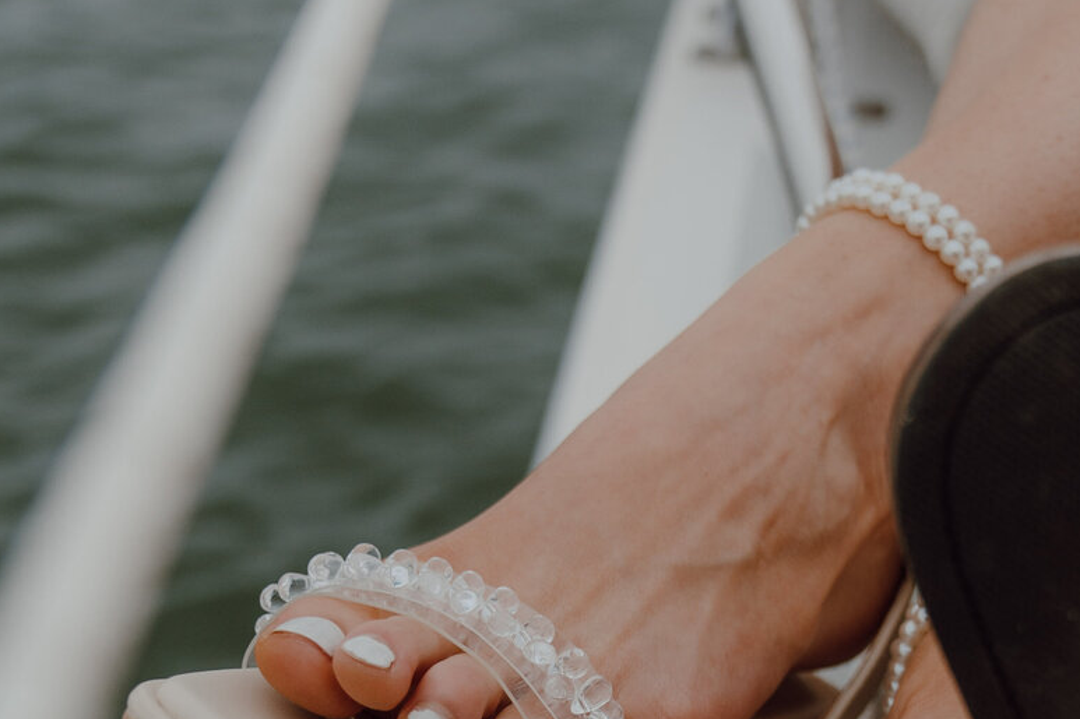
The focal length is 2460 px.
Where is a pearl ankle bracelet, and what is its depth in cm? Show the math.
Location: (911, 219)
Edge pixels: (832, 182), (1002, 261)
Apparent size = √((1002 − 832)² + (261 − 182)²) = 187 px
True size ≈ 6.1 cm
Distance from the camera = focal length × true size / apparent size = 2460 × 6.1 / 187 = 80.2 cm
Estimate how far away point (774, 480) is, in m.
0.767
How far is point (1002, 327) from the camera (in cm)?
57.0
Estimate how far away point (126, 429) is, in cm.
47.1
